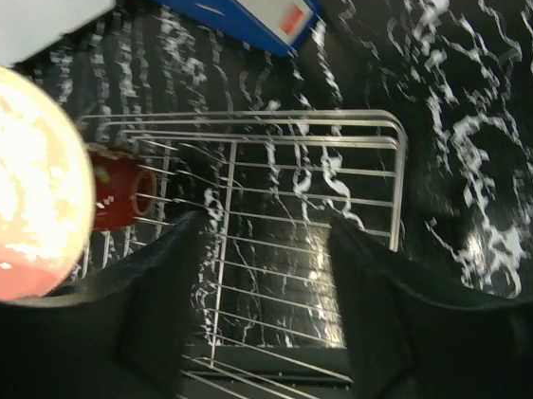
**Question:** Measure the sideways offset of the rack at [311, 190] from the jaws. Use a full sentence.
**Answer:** The arm's lateral step to align the jaws with the rack at [311, 190] is 5.3 centimetres right.

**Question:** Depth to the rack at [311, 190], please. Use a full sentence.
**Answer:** Measured from the camera, the rack at [311, 190] is 43.1 centimetres away.

